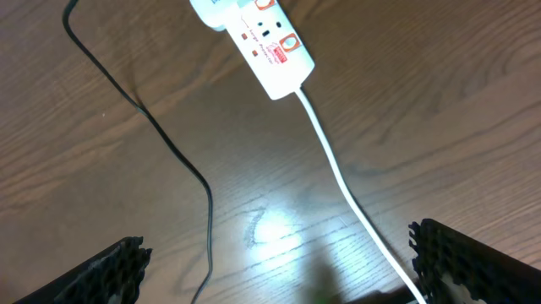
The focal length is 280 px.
the white adapter at (254, 20) left-right relation to gripper: left
the white adapter at (254, 20) camera distance (millimeters): 303
